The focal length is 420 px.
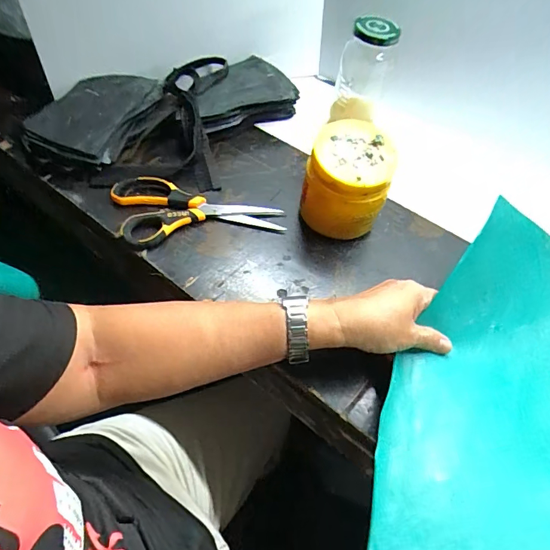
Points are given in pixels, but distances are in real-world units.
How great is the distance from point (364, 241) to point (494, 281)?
0.475ft

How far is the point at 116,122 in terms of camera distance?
0.547 metres

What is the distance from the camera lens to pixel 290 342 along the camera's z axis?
350 millimetres

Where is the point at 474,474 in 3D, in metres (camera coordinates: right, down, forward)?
(0.156, 0.156, 0.326)

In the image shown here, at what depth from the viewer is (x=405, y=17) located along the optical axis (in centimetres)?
55.9

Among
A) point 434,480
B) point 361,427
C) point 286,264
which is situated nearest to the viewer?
point 434,480

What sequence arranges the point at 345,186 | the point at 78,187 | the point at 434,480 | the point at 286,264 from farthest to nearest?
the point at 78,187 > the point at 286,264 > the point at 345,186 > the point at 434,480

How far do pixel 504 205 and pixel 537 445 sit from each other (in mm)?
216

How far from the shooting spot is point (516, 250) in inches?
16.56

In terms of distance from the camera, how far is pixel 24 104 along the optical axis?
586mm

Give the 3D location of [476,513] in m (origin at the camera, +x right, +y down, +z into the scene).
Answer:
(0.146, 0.173, 0.303)

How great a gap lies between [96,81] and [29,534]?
56.1cm

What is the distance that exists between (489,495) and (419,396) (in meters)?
0.086

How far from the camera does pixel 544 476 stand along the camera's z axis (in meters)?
0.330

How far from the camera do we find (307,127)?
0.651 metres

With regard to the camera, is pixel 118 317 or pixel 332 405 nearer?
pixel 118 317

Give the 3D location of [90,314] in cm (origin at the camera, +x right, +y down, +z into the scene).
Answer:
(-14.9, 3.2, 33.8)

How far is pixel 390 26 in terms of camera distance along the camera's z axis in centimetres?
46.8

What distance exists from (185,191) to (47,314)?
26.2cm

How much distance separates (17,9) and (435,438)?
0.719m

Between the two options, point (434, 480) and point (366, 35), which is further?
point (366, 35)

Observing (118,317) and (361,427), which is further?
(361,427)

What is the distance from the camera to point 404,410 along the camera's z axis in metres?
0.356
